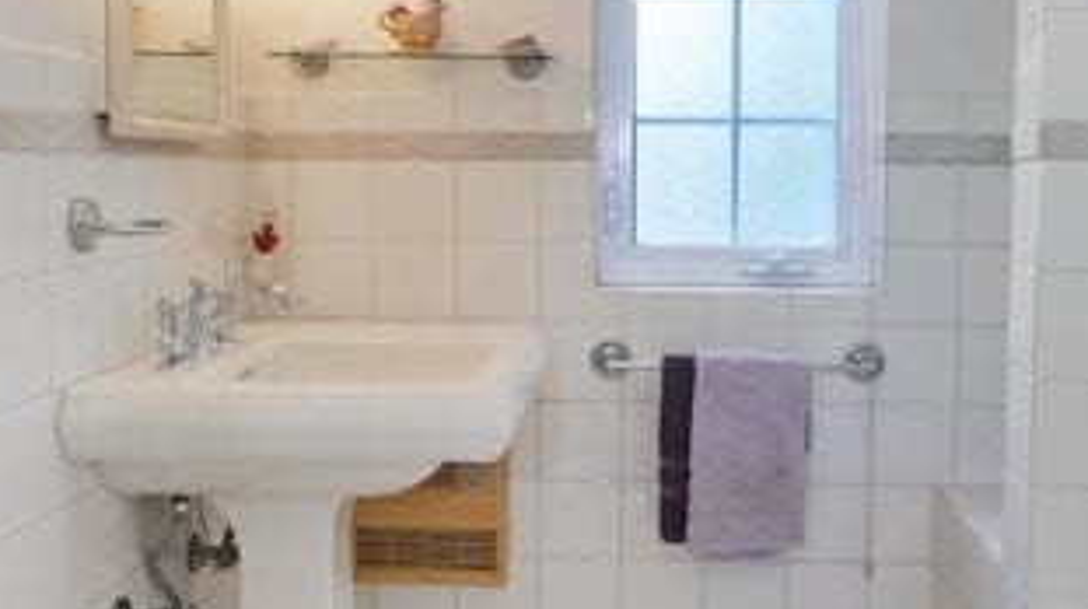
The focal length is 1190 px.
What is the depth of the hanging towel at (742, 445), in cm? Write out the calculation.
Edges: (754, 355), (745, 560)
Physical size ~ 40.1 cm
Apparent size = sqrt((754 - 745)**2 + (560 - 355)**2) = 205 px
Depth = focal length * physical size / apparent size = 1190 * 40.1 / 205 = 232.8 cm
